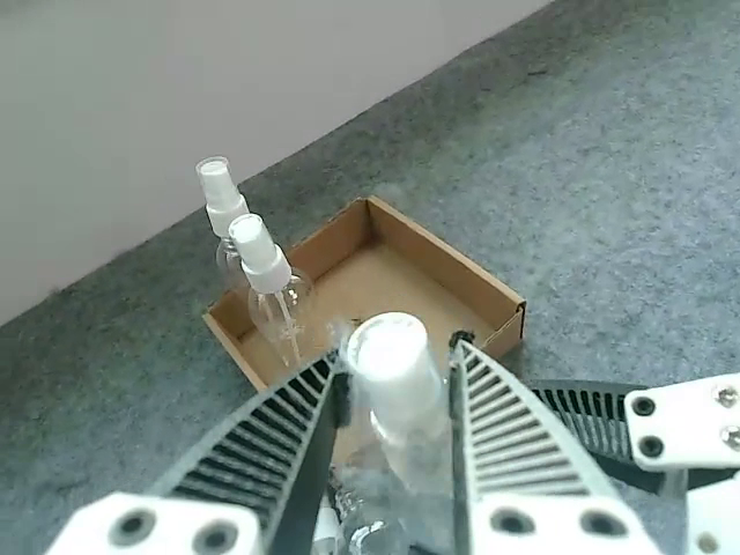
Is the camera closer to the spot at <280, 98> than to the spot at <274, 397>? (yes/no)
no
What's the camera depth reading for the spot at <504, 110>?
49.7 cm
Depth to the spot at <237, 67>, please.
44.8 cm
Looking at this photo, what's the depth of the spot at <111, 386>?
38.4 cm
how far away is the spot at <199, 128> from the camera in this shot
45.6 cm
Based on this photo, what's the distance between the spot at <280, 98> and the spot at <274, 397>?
42.5 cm
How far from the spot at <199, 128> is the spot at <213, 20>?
8.8 cm
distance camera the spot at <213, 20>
41.6 cm
